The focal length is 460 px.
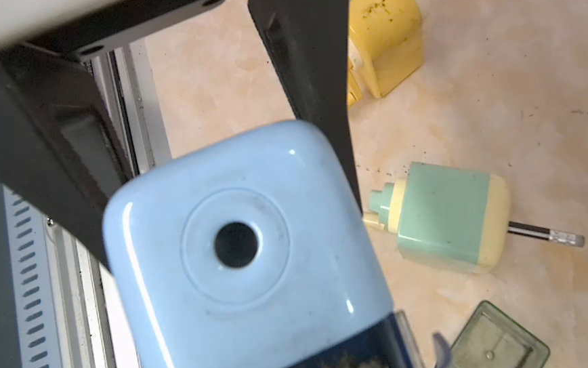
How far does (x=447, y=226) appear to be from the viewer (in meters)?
0.270

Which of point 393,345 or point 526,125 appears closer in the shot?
point 393,345

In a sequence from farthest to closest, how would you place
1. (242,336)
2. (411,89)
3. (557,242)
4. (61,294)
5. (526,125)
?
1. (61,294)
2. (411,89)
3. (526,125)
4. (557,242)
5. (242,336)

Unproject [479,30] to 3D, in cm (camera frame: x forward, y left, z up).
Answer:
(38.1, -16.2, 12.4)

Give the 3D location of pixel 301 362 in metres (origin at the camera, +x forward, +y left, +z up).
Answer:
(0.088, -0.002, -0.032)

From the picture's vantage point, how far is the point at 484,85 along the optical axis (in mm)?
367

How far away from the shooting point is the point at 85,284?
0.427m

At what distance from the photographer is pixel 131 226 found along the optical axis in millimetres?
89

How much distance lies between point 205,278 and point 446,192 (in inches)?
8.60

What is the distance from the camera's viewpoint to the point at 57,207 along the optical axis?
103mm

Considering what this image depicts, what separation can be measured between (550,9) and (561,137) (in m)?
0.107

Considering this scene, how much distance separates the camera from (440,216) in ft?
0.894

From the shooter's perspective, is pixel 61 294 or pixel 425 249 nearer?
pixel 425 249

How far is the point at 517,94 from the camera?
358 millimetres

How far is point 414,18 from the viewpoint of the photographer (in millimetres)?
319

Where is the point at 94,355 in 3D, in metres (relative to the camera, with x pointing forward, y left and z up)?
(0.408, 0.171, -0.138)

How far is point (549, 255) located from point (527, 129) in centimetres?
9.3

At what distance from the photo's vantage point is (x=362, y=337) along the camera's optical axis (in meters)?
0.088

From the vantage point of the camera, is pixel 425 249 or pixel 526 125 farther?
pixel 526 125

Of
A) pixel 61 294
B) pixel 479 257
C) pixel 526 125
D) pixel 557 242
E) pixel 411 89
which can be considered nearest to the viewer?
pixel 479 257

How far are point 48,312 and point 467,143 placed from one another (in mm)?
394

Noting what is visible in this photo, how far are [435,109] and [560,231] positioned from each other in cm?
13.1

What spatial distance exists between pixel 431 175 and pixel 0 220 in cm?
42.2
